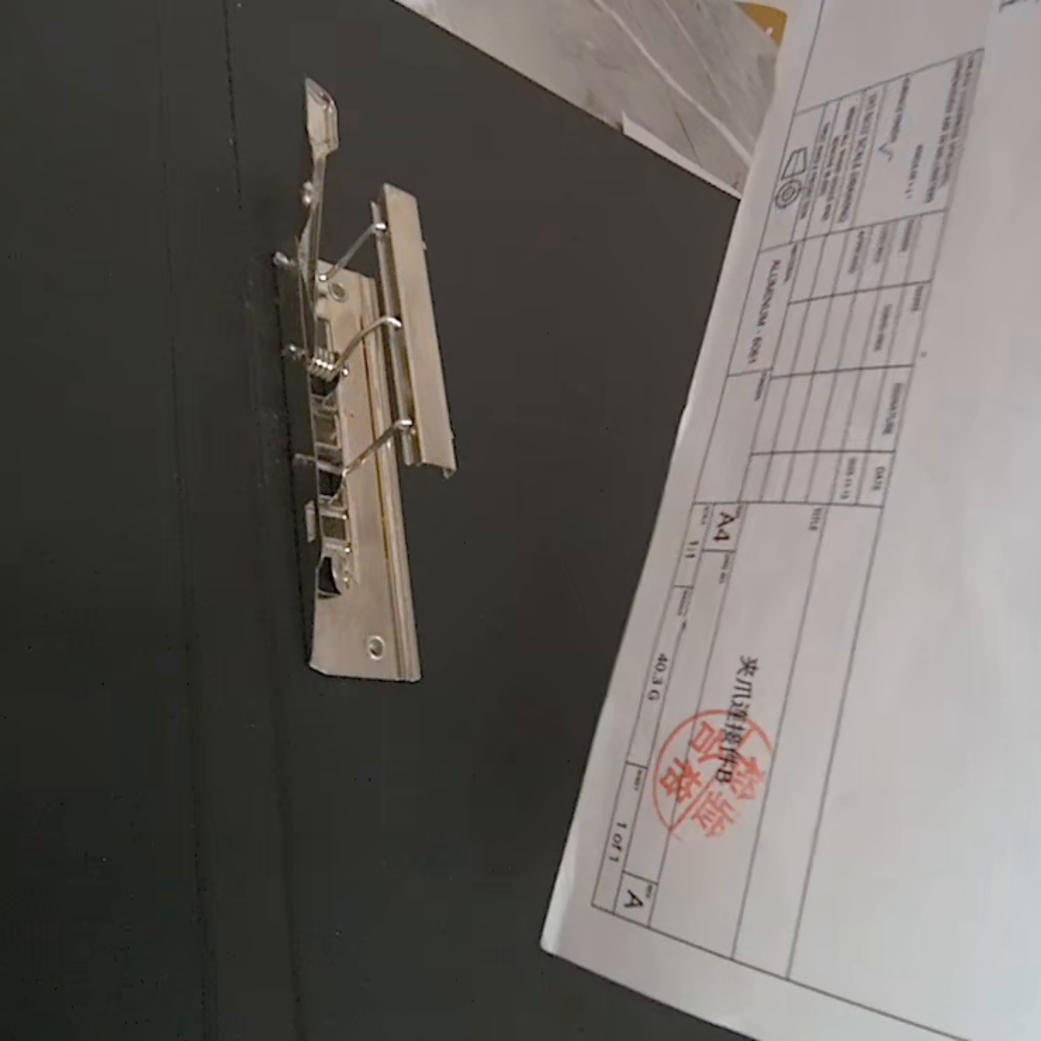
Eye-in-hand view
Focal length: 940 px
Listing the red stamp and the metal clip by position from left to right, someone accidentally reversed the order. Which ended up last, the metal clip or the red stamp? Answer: the metal clip
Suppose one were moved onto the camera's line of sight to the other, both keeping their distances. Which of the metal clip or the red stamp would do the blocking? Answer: the red stamp
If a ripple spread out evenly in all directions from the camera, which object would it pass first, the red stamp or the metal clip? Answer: the red stamp
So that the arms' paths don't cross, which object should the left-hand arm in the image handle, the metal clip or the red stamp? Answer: the metal clip
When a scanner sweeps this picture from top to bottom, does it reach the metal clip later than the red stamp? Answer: no
